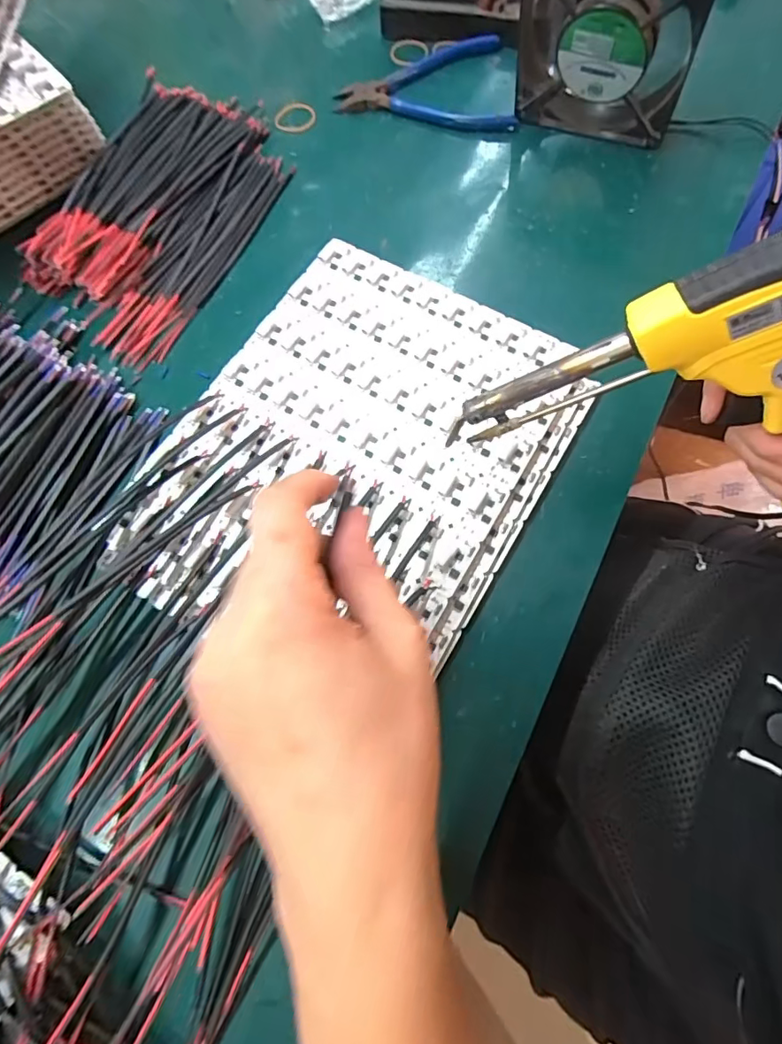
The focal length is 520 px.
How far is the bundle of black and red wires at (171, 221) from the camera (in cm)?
38.5
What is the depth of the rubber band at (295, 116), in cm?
43.2
